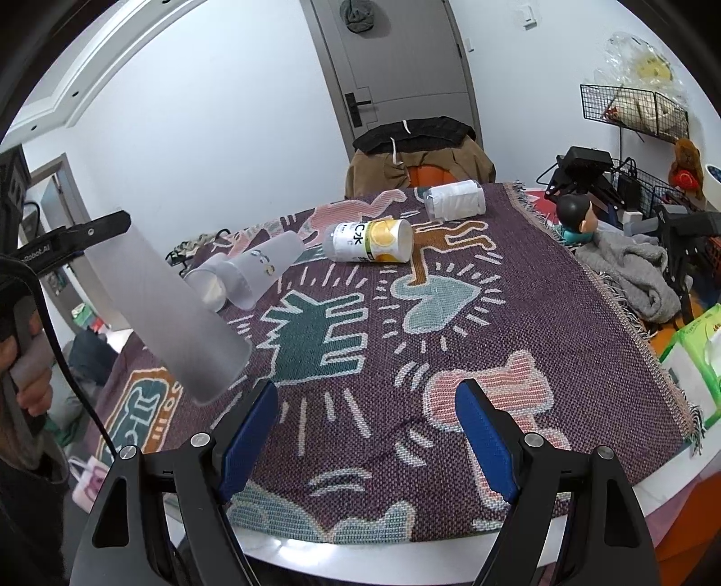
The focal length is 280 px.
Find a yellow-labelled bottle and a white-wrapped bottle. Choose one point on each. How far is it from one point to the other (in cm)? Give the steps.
Yellow-labelled bottle: at (370, 241), depth ≈ 37.8 cm
White-wrapped bottle: at (455, 199), depth ≈ 42.9 cm
Gap in the image plane ≈ 17.5 cm
Depth gap = 42.9 - 37.8 = 5.1 cm
Distance = sqrt(gap in the image plane^2 + depth gap^2) = sqrt(17.5^2 + 5.1^2) = 18.2 cm
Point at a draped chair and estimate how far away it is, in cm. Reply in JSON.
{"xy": [419, 158], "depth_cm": 98.1}
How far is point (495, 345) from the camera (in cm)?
24.2
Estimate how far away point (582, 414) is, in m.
0.164
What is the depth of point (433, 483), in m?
0.168
